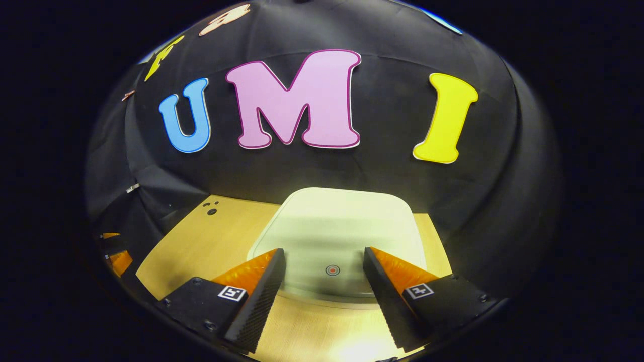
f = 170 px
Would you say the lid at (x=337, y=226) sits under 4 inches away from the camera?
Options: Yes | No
No
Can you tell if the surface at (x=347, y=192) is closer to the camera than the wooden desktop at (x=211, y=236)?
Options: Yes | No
Yes
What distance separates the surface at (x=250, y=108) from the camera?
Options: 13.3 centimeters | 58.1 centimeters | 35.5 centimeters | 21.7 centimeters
35.5 centimeters
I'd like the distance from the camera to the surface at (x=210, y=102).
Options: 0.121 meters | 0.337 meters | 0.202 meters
0.337 meters
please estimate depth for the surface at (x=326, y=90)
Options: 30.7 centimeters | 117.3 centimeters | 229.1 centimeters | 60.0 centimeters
30.7 centimeters
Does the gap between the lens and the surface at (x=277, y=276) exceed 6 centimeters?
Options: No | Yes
Yes
